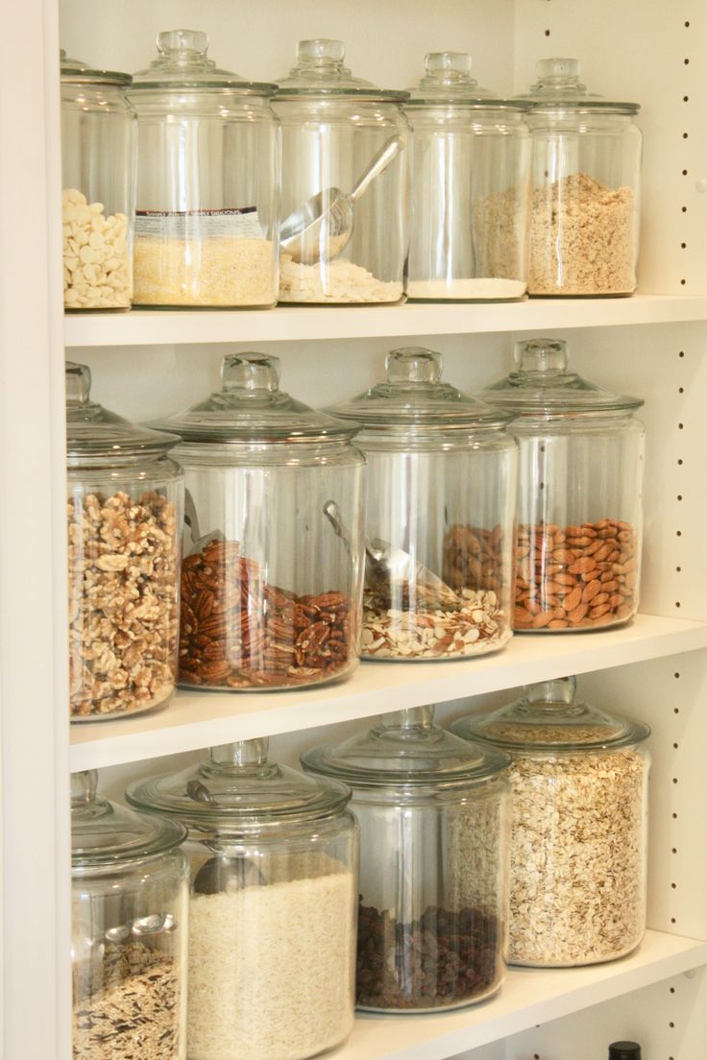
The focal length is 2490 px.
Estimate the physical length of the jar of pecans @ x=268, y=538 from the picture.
0.28 m.

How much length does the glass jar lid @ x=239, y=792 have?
0.19 m.

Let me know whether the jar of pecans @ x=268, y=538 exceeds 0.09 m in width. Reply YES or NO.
YES.

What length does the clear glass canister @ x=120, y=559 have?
0.27 m.

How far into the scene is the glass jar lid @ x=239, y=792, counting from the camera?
2.09 m.

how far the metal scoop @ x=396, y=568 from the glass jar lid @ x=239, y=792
0.25 m.

